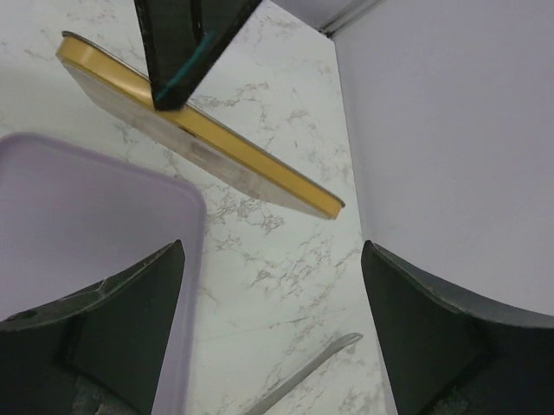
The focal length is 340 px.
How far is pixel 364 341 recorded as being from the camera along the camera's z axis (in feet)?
2.03

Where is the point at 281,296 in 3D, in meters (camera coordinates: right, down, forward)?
(0.009, 0.131, 0.503)

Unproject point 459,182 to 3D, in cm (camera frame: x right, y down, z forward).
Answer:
(31.6, -4.4, 57.7)

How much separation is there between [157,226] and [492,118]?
0.54 metres

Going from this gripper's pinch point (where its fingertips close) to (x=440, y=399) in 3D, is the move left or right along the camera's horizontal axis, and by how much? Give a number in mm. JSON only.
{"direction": "right", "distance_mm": 43}

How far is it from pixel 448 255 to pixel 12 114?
0.63m

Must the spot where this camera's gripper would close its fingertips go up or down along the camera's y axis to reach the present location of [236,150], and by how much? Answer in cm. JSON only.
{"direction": "up", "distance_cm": 5.2}

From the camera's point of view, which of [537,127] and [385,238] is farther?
[385,238]

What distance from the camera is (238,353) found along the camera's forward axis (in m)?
0.43

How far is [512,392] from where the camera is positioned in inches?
2.39

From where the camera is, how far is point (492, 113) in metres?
0.55

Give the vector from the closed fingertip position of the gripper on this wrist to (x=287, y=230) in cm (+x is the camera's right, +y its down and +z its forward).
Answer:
(2.2, 1.5, 39.2)

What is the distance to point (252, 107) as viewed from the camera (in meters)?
0.55

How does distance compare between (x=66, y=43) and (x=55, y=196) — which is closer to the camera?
(x=66, y=43)

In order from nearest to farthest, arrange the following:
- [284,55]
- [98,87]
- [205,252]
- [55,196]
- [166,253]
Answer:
[166,253] → [98,87] → [55,196] → [205,252] → [284,55]

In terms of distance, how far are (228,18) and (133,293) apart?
0.12 m

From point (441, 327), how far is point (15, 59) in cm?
42.6

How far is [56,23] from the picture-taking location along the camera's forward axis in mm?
364

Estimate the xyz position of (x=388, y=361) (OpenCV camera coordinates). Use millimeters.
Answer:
(40, 55, 119)

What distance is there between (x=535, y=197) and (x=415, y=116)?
0.25 metres

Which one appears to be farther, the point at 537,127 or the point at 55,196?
the point at 537,127

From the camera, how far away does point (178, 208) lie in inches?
16.27

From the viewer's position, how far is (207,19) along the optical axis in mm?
144

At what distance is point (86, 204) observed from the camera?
344mm

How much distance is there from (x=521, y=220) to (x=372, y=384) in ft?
1.22

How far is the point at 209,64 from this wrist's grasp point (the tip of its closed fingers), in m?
0.09

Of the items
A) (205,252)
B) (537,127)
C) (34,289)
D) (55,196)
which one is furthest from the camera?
(537,127)
